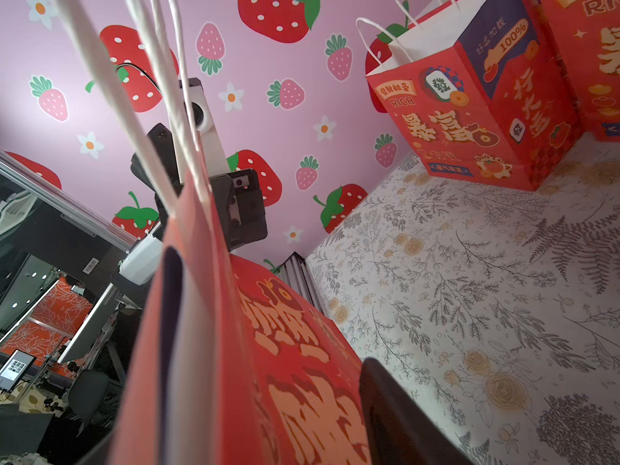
The gripper-frame move from the fingertips to the bag located at 474,92 is 10.6 inches right, 3.3 inches up and 13.0 inches forward.
